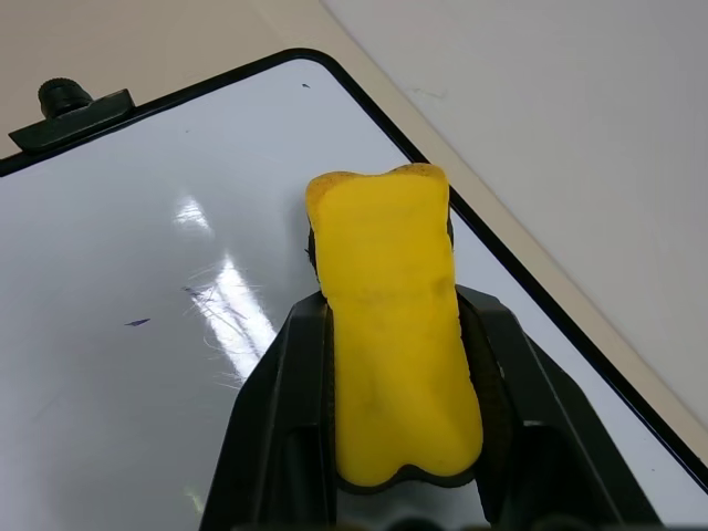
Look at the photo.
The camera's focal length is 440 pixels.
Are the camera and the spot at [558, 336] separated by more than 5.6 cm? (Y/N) Y.
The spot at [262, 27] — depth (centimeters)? 15 cm.
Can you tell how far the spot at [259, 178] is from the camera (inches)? 5 in.
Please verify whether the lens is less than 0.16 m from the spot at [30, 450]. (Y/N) Y.
